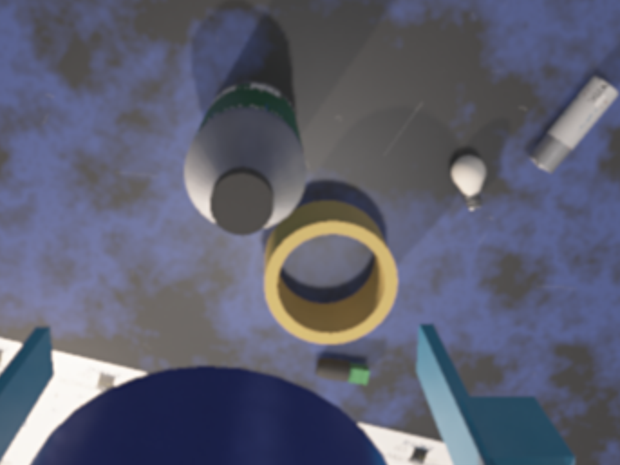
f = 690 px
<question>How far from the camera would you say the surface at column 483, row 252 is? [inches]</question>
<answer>The depth is 21.0 in.</answer>
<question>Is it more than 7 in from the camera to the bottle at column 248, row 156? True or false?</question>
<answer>True</answer>
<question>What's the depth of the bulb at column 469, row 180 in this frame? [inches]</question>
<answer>The depth is 19.2 in.</answer>
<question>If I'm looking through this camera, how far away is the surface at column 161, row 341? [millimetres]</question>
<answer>The surface at column 161, row 341 sits about 543 mm away.</answer>
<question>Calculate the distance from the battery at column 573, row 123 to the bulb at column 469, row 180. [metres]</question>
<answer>That's roughly 0.081 m.</answer>
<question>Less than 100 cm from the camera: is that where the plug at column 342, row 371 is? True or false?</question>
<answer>True</answer>
